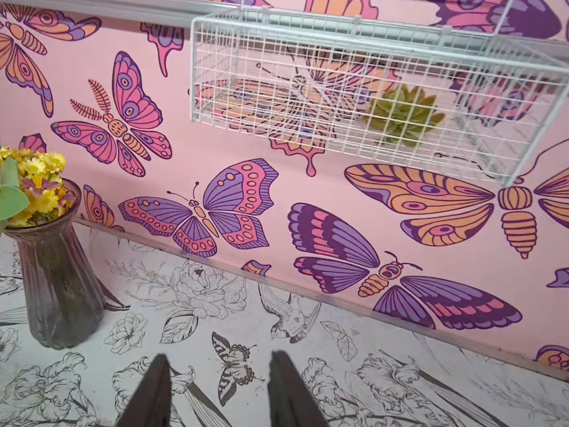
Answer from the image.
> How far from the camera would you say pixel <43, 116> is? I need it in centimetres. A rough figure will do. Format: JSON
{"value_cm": 50}
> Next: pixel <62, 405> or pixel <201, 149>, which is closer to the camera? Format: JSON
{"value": "pixel <62, 405>"}
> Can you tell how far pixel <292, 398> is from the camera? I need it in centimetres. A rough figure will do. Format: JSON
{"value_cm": 8}
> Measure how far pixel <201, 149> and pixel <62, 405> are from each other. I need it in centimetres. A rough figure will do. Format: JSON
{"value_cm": 38}
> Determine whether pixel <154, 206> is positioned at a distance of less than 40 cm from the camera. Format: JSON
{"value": false}
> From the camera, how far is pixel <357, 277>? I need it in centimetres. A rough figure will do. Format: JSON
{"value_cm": 59}
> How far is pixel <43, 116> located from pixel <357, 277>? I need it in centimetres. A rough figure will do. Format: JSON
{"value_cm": 64}
